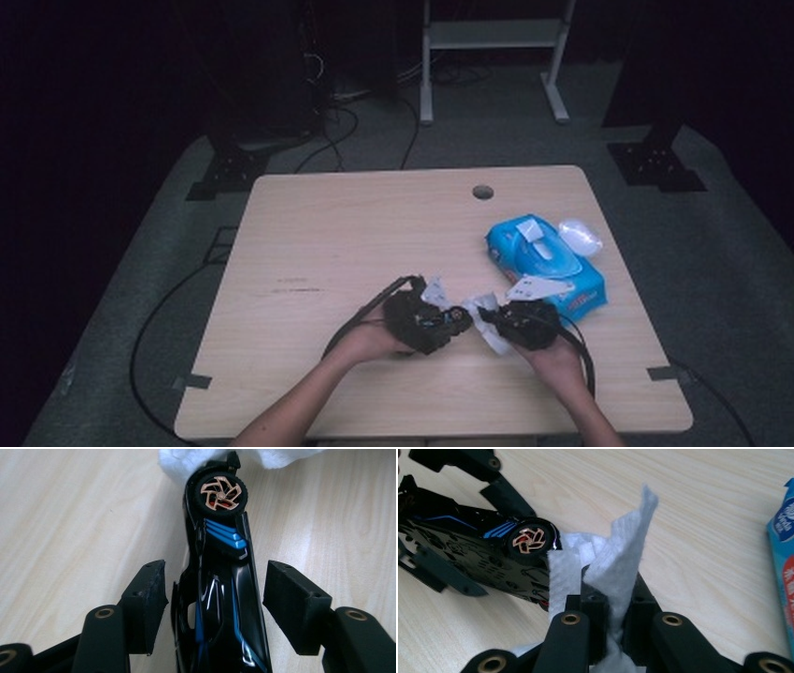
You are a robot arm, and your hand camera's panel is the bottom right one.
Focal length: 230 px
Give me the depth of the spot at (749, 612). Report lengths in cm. 16.0 centimetres
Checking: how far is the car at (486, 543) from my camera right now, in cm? 11.2 centimetres
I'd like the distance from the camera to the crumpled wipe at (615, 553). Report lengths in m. 0.081 metres
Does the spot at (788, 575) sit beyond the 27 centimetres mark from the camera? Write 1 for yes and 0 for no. 0
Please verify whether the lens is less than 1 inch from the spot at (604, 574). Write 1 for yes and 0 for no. 0
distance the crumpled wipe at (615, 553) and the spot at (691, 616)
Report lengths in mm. 105 millimetres
